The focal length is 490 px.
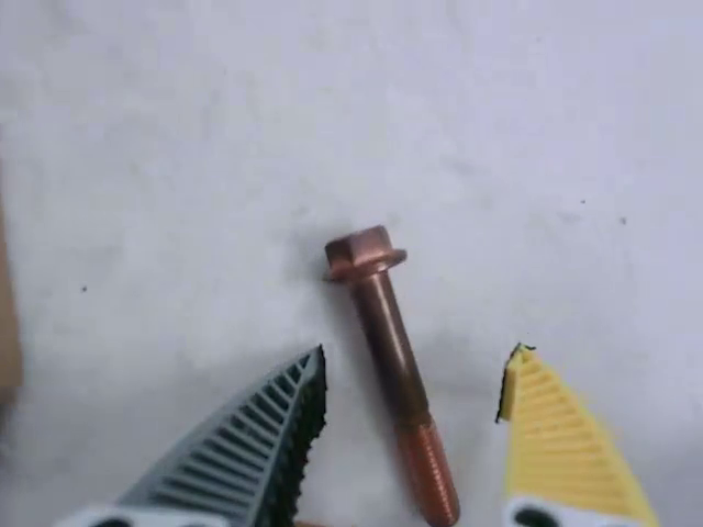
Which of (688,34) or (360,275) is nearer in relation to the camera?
(360,275)

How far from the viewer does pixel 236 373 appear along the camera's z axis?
0.141 metres

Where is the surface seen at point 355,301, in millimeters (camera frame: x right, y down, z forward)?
(1, 9, 142)

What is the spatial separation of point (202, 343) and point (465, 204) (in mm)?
96

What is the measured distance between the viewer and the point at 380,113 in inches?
6.33

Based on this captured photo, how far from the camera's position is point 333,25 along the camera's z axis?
158 mm

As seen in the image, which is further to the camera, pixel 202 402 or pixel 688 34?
pixel 688 34

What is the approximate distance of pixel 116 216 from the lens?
13.5 cm

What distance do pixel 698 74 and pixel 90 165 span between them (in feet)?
0.782

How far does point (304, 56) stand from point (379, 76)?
0.025 m

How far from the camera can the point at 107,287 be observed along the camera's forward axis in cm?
13.3

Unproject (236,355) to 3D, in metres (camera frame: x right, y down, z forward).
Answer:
(-0.032, 0.025, 0.141)

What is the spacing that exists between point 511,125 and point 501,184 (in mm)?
22

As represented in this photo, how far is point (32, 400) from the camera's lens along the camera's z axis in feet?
0.411

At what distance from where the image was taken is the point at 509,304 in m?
0.171

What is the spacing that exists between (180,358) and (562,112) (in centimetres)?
15.8

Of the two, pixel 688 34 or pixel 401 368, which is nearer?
pixel 401 368

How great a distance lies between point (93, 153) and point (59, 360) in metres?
0.056

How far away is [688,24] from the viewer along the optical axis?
213 millimetres

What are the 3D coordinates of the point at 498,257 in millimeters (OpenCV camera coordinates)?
(51, -4, 171)

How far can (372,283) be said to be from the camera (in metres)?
0.139
